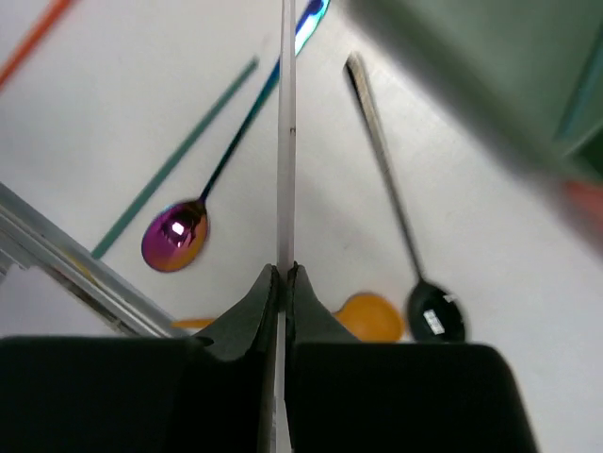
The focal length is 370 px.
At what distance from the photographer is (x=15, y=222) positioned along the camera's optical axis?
291 mm

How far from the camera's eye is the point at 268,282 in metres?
0.12

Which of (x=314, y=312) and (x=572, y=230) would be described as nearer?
(x=314, y=312)

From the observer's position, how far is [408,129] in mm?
237

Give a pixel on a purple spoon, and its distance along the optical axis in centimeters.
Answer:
[174,236], 25.0 centimeters

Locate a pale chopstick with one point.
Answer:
(286, 142)

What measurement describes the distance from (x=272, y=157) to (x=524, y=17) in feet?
0.56

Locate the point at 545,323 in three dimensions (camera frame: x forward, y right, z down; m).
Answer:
(0.261, 0.174, 0.065)

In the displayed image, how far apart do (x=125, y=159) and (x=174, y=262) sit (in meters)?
0.08

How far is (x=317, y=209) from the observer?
257 mm

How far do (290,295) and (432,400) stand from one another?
7.8 cm

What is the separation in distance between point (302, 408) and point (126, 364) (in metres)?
0.02

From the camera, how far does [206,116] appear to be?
248 mm

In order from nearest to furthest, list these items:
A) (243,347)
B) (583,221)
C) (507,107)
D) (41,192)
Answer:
(243,347)
(507,107)
(583,221)
(41,192)

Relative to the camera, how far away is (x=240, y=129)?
0.25 meters

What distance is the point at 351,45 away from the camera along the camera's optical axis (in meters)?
0.23

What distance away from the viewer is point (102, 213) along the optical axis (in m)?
0.28

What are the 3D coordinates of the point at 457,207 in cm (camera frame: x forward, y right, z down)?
(24.7, 10.4, -1.7)

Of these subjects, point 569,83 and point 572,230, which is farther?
point 572,230
